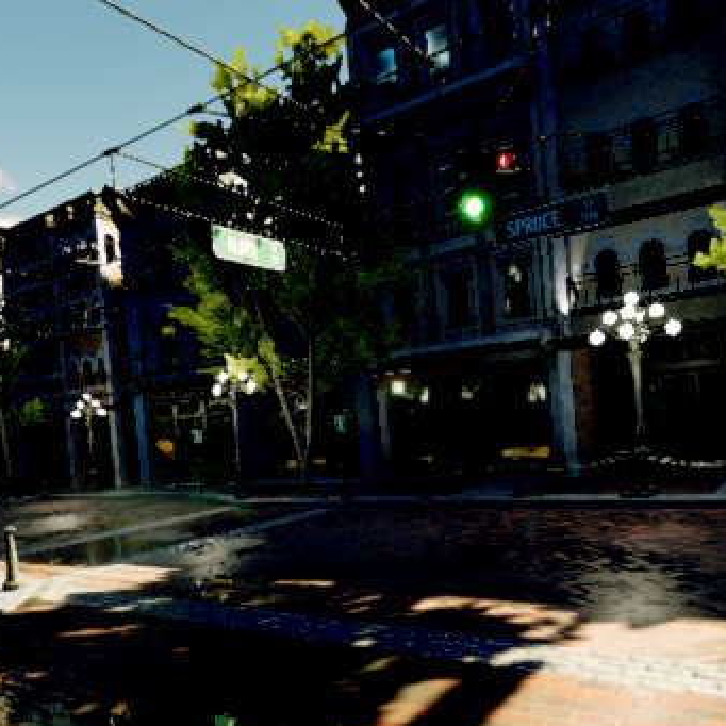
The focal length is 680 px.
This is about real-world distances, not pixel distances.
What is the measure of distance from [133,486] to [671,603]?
23694mm

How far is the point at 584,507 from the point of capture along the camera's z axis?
12.7m

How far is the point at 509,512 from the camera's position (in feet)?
42.4

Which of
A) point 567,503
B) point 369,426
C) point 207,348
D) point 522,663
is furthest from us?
point 207,348

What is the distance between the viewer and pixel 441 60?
785 inches

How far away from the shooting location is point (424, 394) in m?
19.7

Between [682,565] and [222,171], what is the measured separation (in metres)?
16.3

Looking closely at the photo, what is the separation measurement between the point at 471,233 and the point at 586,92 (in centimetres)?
406

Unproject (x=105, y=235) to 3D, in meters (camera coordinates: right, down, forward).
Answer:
(-10.75, -5.17, 27.99)

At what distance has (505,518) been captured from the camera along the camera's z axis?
12.2m

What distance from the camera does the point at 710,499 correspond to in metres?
11.7

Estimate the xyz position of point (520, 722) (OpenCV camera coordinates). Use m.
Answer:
(0.95, 2.21, 4.06)

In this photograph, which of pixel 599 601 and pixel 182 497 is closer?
pixel 599 601

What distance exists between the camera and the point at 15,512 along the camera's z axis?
67.5 ft

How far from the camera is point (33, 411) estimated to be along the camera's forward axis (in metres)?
25.9

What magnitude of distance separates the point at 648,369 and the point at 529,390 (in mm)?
2782

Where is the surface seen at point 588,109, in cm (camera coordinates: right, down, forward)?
(529, -594, 1793)

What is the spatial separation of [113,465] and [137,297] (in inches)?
274

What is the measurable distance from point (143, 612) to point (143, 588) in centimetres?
129

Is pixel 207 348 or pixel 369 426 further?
pixel 207 348

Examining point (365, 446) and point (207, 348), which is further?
point (207, 348)

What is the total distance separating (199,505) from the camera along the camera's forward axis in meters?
18.3

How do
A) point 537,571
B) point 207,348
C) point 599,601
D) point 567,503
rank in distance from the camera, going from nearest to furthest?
point 599,601 → point 537,571 → point 567,503 → point 207,348
